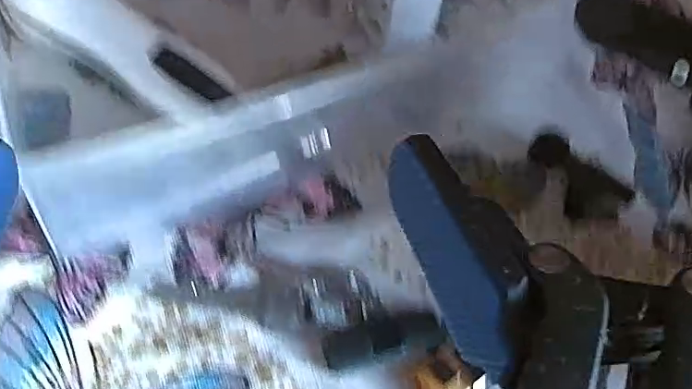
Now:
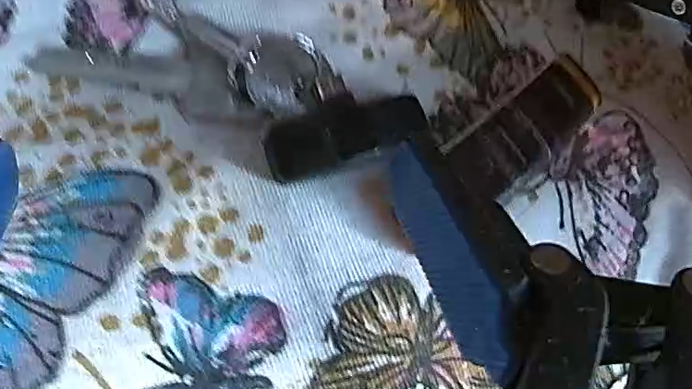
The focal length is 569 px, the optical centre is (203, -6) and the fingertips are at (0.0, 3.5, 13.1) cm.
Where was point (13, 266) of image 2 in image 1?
out of view
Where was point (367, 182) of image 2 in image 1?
[394, 370]
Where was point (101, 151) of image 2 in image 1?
[206, 356]
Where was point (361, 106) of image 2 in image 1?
[392, 315]
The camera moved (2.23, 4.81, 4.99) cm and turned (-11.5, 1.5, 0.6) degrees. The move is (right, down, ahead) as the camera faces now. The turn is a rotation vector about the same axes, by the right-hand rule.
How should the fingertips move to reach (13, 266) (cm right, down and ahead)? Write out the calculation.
Match in image 1: out of view, so can't triangulate
Depth ~ 11.2 cm
Right of the camera ~ -4.3 cm
Down from the camera ~ 6.1 cm
From the fingertips = (right, down, depth) - fingertips = (-4.3, 6.1, 11.2) - (0.0, 3.5, 13.1) = (-4.3, 2.6, -1.9) cm
Between the fingers? no
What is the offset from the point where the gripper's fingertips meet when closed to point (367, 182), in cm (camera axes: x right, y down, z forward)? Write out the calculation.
Match in image 1: (394, 370)
Lens distortion: too large to triangulate
Depth ~ 13.1 cm
Right of the camera ~ 4.0 cm
Down from the camera ~ 4.6 cm
From the fingertips = (right, down, depth) - fingertips = (4.0, 4.6, 13.1) - (0.0, 3.5, 13.1) = (4.0, 1.1, 0.0) cm
Between the fingers? maybe
